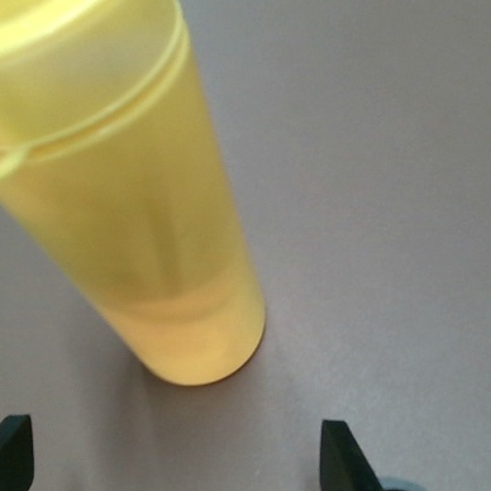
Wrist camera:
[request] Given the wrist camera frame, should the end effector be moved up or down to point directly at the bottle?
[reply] up
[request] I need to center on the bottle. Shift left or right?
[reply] left
